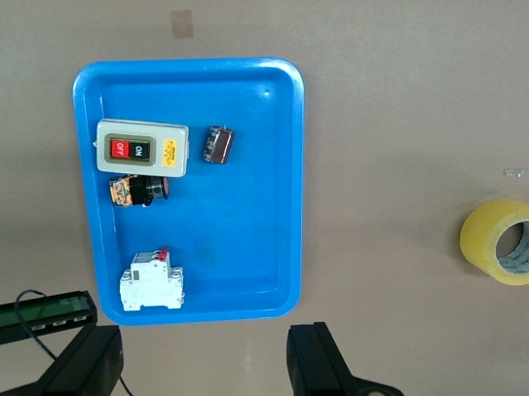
Does the blue tray measure wider than 50 centimetres across?

No

